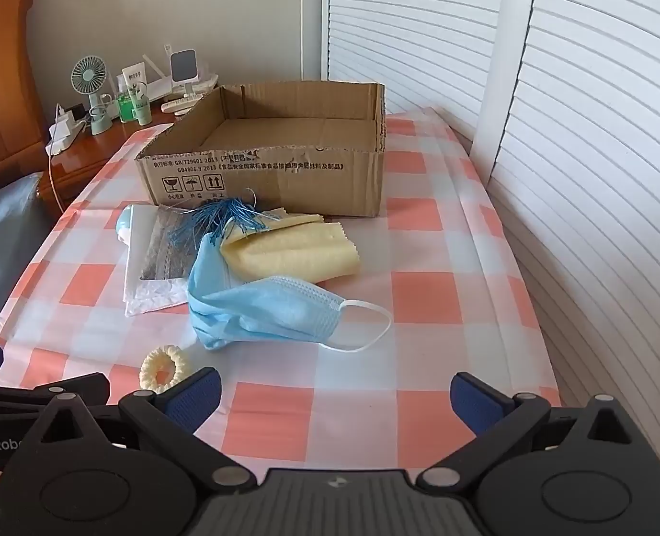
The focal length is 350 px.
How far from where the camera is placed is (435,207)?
37.6 cm

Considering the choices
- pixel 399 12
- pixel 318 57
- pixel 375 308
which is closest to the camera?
pixel 375 308

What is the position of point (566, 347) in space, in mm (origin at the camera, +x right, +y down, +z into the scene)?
(314, 102, 393)

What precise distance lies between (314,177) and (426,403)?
8.61 inches

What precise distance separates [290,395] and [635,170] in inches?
14.70

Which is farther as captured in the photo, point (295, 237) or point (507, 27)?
point (507, 27)

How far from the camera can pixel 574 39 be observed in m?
0.253

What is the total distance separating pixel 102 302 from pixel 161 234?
0.296 feet

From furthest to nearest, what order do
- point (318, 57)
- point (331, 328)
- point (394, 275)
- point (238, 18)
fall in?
point (318, 57) > point (238, 18) > point (394, 275) > point (331, 328)

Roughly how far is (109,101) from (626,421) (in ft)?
3.477

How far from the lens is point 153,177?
1.104ft

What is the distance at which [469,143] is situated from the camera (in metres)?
0.536

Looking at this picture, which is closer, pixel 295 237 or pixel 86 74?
pixel 295 237

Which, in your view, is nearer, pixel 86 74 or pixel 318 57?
pixel 86 74

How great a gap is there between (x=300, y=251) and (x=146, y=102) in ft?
2.281

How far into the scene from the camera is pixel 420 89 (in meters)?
0.616

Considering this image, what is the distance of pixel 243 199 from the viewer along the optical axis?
0.351 meters

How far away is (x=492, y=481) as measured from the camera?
49 millimetres

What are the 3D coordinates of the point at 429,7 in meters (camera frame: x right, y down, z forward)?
(0.171, -0.464, 0.494)

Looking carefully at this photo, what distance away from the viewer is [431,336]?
0.263m

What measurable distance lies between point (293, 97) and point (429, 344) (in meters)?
0.422

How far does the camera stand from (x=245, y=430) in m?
0.213

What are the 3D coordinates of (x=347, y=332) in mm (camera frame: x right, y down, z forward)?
(14, 49, 270)
